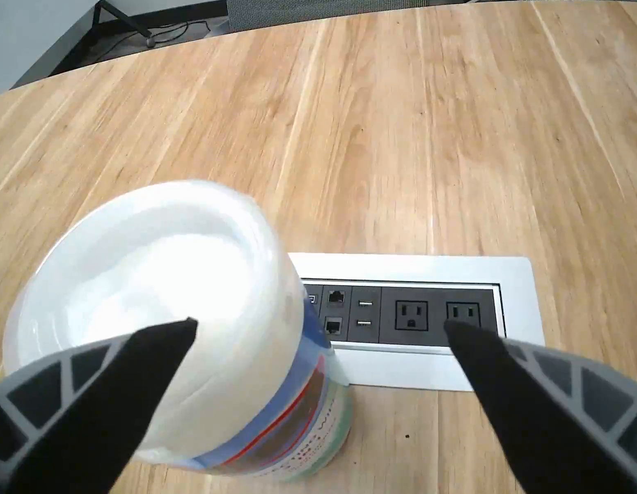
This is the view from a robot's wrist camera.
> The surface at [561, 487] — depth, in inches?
around 2.5 in
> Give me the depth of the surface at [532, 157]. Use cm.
around 41.2 cm
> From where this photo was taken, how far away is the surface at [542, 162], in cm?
around 40.6 cm
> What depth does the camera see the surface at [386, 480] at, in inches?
around 10.8 in
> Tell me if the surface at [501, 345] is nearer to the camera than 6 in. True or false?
true
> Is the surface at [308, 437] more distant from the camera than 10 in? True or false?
false
